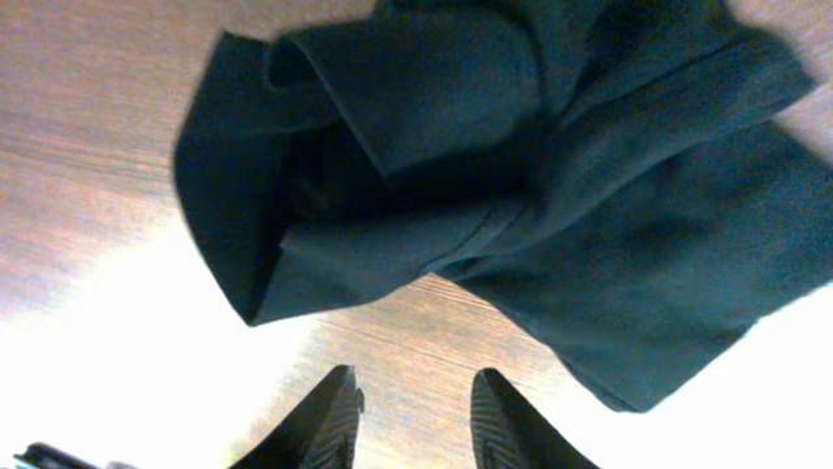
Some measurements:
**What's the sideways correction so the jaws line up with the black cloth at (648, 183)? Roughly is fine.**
Should be 10 cm to the right.

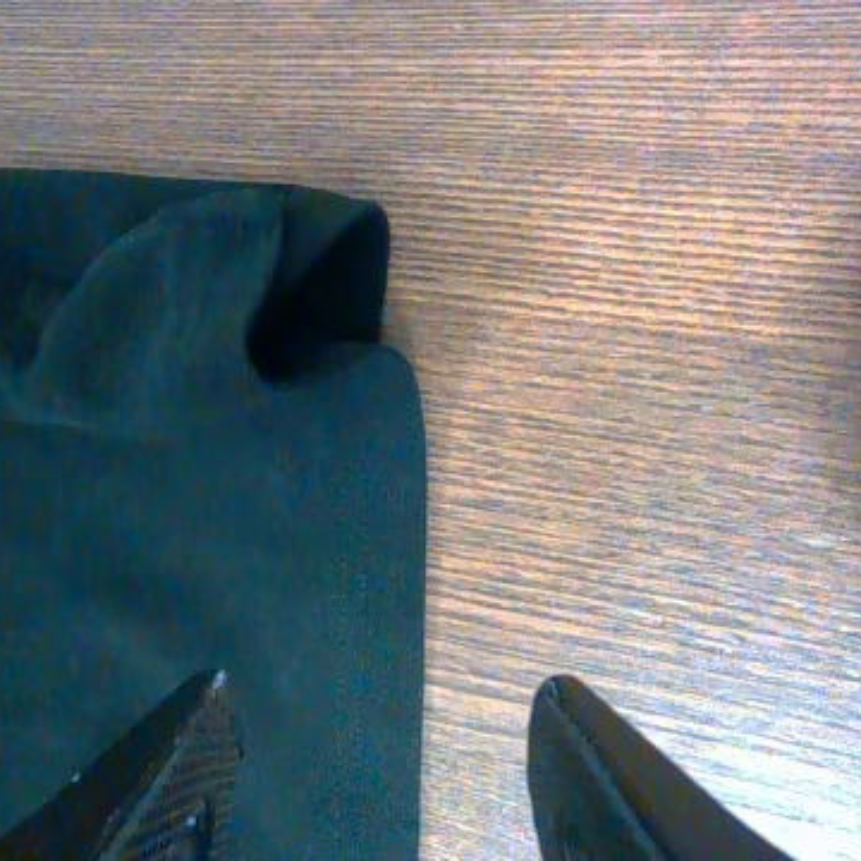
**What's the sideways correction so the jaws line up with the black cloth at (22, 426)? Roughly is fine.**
Should be 10 cm to the left.

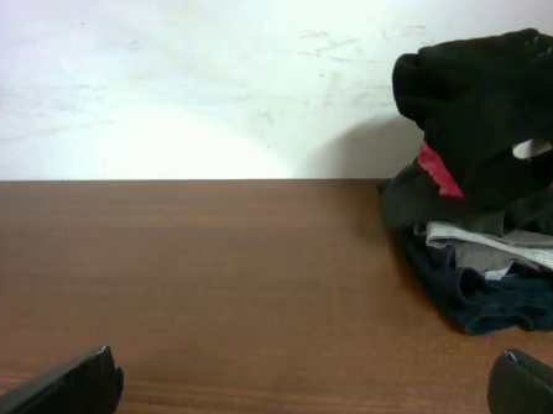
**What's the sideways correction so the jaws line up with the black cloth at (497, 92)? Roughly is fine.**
Should be 16 cm to the right.

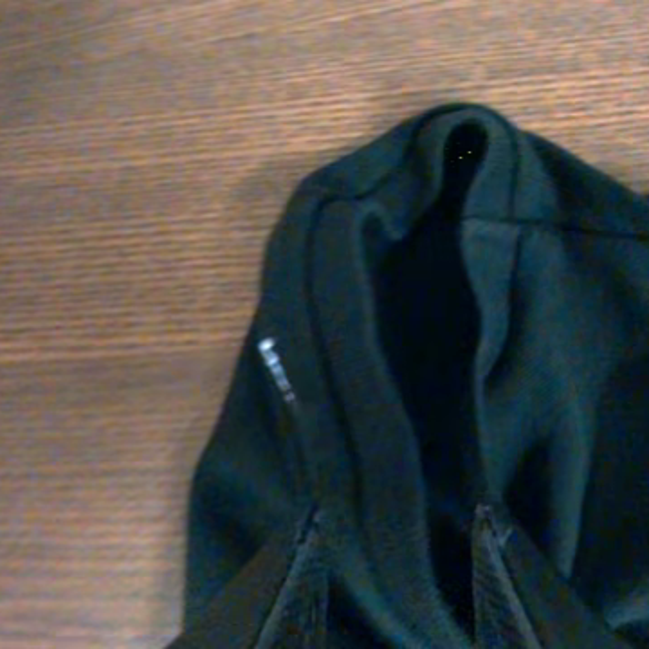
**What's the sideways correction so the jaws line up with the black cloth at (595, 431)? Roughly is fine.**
Should be 4 cm to the right.

